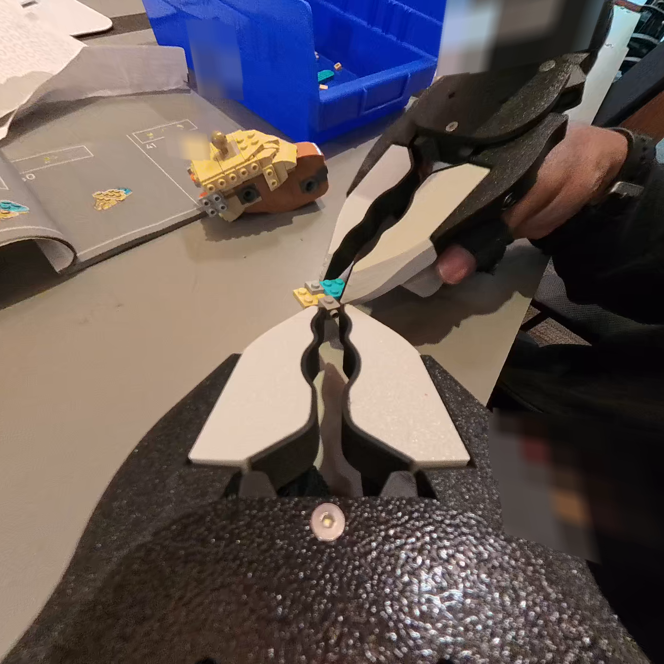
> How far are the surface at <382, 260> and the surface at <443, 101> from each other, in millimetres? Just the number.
97
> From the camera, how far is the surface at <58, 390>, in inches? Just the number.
5.9
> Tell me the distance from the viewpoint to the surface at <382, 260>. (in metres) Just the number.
0.141
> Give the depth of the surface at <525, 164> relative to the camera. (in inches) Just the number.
4.7
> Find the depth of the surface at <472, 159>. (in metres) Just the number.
0.135
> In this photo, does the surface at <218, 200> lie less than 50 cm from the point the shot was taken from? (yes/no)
Yes.
